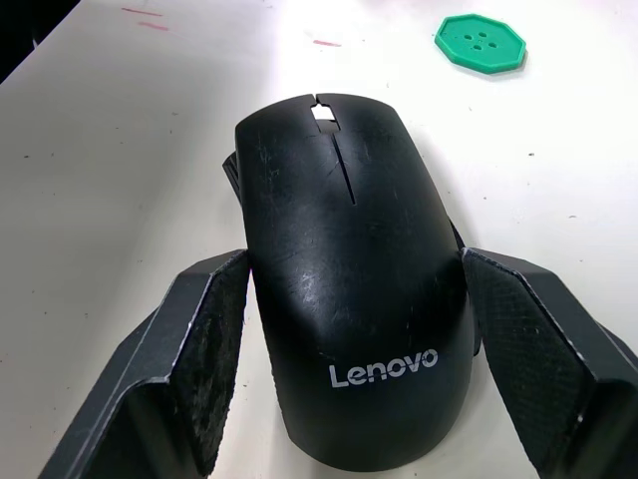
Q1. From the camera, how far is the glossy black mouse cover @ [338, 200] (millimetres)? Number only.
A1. 110

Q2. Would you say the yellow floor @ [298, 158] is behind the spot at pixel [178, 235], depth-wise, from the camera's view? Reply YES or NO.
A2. Not found

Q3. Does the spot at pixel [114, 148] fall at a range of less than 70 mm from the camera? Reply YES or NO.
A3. NO

